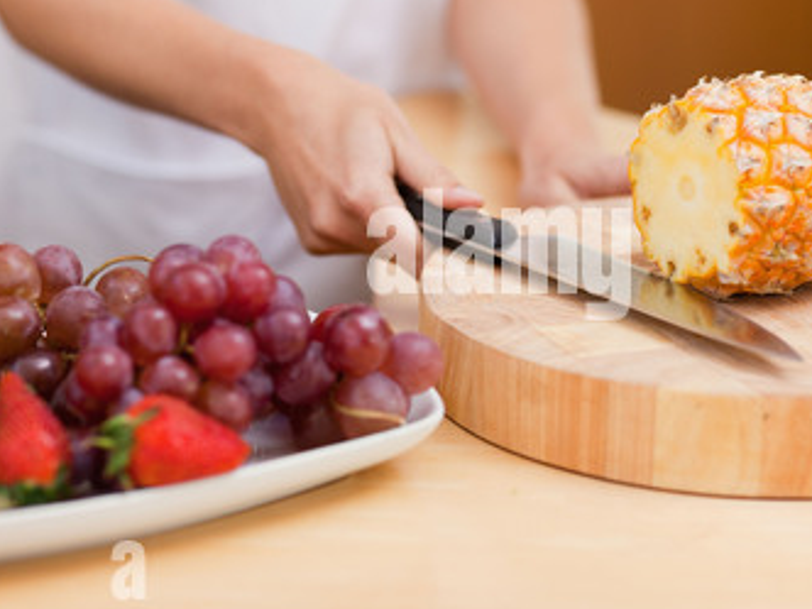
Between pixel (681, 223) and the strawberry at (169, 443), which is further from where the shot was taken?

pixel (681, 223)

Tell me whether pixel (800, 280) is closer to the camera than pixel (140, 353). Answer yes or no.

No.

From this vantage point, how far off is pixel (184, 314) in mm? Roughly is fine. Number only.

697

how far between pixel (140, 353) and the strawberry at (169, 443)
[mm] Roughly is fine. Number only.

38

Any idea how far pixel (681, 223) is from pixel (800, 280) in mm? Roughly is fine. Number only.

59

